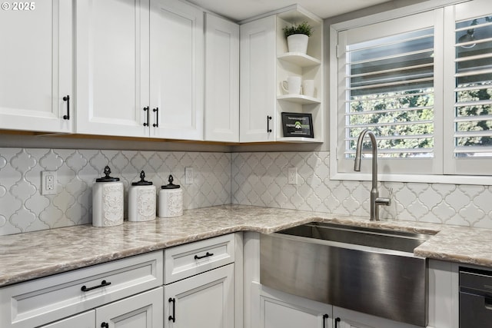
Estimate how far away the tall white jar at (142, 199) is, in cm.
211.5
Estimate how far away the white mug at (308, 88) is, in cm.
248.4
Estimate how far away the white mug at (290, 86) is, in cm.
235.4
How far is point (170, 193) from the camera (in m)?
2.266
